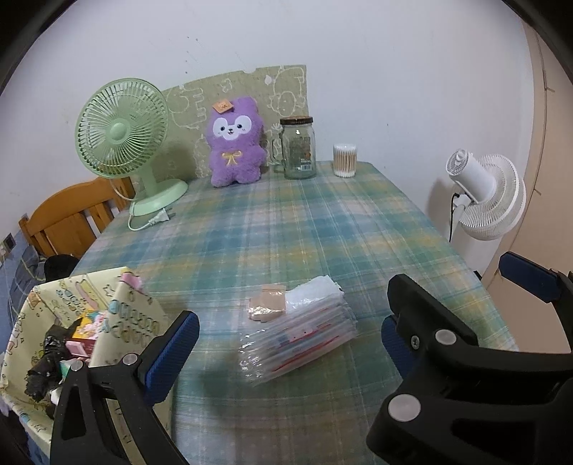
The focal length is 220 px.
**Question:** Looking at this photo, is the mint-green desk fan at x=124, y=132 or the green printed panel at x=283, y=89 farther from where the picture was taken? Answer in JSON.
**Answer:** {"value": "green printed panel"}

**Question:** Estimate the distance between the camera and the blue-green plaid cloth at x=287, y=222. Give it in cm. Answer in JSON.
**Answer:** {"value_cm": 34.7}

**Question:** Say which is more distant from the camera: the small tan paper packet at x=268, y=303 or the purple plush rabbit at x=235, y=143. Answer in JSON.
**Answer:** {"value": "purple plush rabbit"}

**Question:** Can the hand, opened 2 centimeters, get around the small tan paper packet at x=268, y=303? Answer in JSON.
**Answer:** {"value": false}

